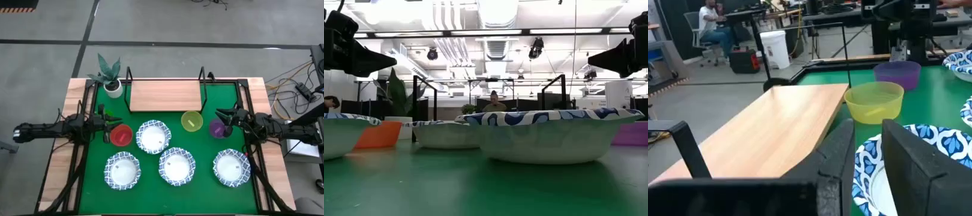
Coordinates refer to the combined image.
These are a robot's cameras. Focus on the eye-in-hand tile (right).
Ignoring sideways offset, the shelf board at (778, 125) is ahead of the fingertips along the approach axis by 28.7 centimeters.
The left/right gap between the gripper fingers and the shelf board at (778, 125) measures 13.4 centimeters to the left.
